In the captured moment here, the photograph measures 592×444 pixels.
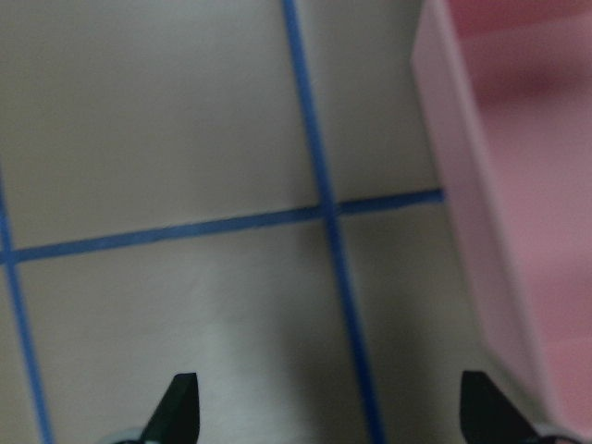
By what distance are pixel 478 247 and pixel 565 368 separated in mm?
116

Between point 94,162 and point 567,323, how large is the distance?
36.1cm

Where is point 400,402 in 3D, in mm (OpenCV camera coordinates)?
(71, 133, 317)

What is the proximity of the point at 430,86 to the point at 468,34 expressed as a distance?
50mm

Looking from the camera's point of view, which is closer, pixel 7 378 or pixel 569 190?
pixel 569 190

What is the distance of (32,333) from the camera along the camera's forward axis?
0.34 meters

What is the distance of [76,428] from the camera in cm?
33.8

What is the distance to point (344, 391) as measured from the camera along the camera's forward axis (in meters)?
0.32

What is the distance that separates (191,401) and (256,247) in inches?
7.60

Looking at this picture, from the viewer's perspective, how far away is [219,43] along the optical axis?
31.2 cm

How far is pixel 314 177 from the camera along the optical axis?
31.2 cm

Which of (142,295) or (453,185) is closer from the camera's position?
(453,185)

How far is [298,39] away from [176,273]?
19.3 cm

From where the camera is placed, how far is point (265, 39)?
310 mm

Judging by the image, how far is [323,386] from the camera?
321 mm

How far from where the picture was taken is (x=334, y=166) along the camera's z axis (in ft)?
1.02

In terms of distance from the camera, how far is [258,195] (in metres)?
0.32

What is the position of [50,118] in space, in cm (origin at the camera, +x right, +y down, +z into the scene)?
(-19.0, -7.7, 32.3)

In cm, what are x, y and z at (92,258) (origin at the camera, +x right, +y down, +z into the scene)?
(-16.1, 2.9, 32.9)

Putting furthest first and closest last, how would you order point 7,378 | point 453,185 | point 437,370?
1. point 7,378
2. point 437,370
3. point 453,185

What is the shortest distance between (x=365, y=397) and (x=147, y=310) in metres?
0.18

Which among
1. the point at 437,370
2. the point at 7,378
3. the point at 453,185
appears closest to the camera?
the point at 453,185

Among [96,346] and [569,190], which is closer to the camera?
[569,190]
